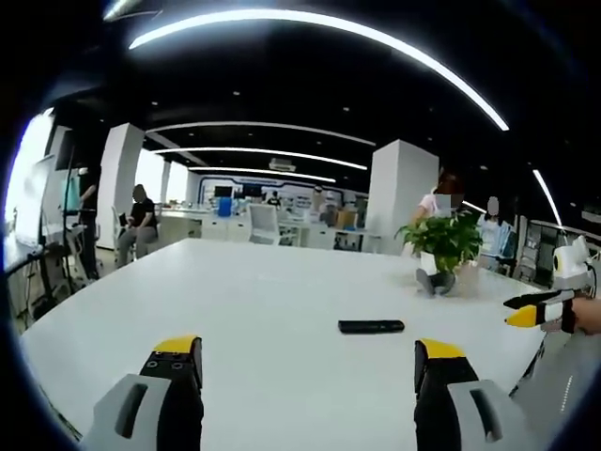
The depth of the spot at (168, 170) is 4.46 m.
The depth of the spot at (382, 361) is 0.28 m.
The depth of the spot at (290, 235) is 3.12 m.
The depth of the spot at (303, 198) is 5.10 m.
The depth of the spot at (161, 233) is 2.35 m.
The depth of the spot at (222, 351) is 0.26 m.
